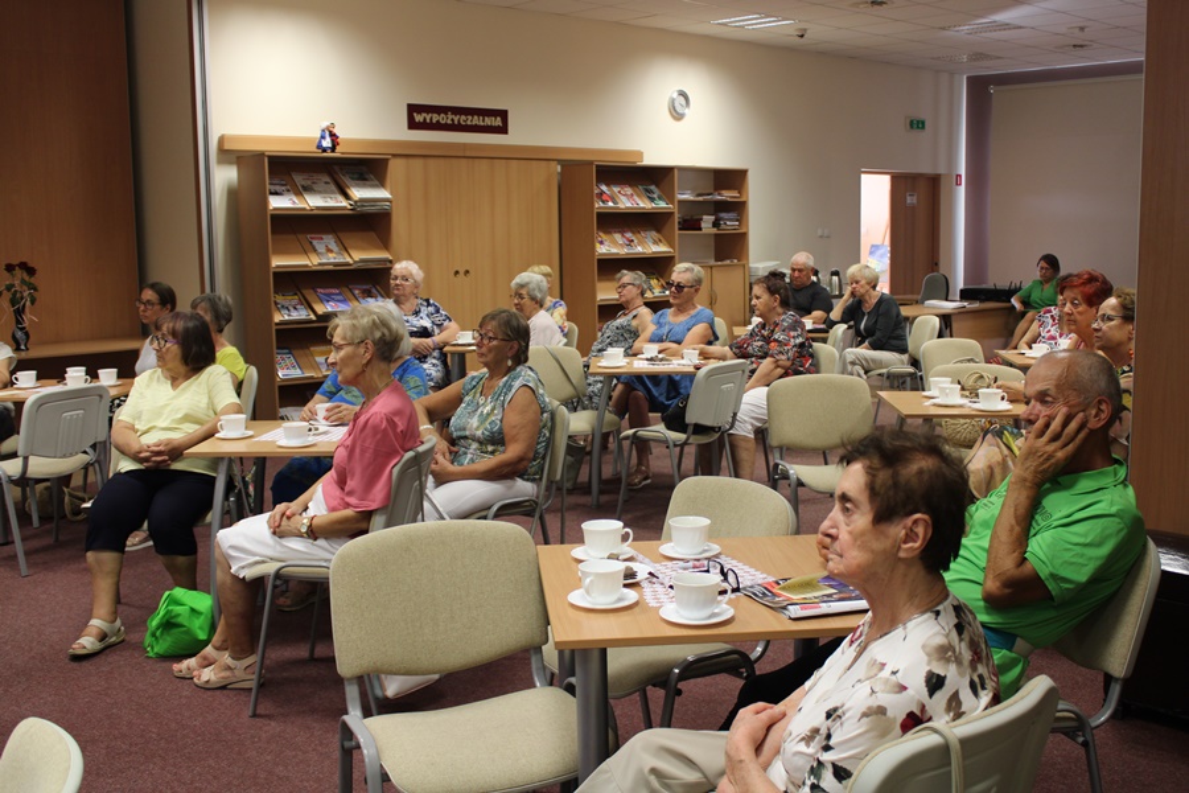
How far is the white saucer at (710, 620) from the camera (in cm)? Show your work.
Opposite edges: (659, 614), (734, 613)
Actual span ≈ 16.5 cm
Apparent span = √((734 − 659)² + (614 − 613)²) = 75 px
Focal length ≈ 1140 px
Depth = focal length × actual span ÷ apparent span = 1140 × 16.5 ÷ 75 = 250.8 cm
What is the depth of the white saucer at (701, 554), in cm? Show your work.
Opposite edges: (658, 550), (721, 550)
Actual span ≈ 16.3 cm
Apparent span = 721 − 658 = 63 px
Depth = focal length × actual span ÷ apparent span = 1140 × 16.3 ÷ 63 = 295.0 cm
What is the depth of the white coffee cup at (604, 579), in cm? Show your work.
Opposite edges: (601, 558), (601, 606)
Actual span ≈ 10.8 cm
Apparent span = 606 − 558 = 48 px
Depth = focal length × actual span ÷ apparent span = 1140 × 10.8 ÷ 48 = 256.5 cm
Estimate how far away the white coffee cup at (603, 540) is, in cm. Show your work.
Opposite edges: (583, 537), (631, 537)
Actual span ≈ 12.3 cm
Apparent span = 631 − 583 = 48 px
Depth = focal length × actual span ÷ apparent span = 1140 × 12.3 ÷ 48 = 292.1 cm
